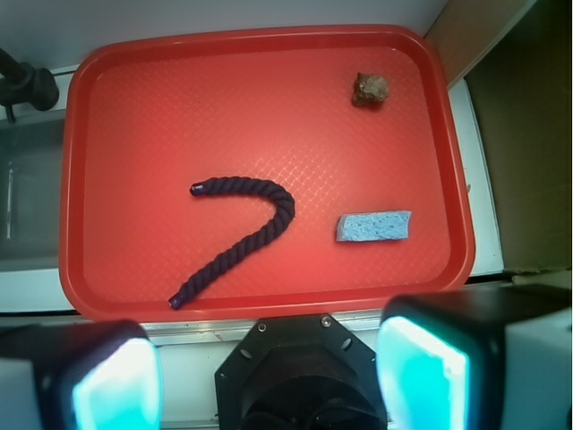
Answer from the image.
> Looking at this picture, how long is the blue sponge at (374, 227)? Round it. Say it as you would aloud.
seven centimetres
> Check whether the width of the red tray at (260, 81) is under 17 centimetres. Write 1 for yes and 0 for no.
0
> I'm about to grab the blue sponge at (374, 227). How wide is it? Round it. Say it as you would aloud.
three centimetres
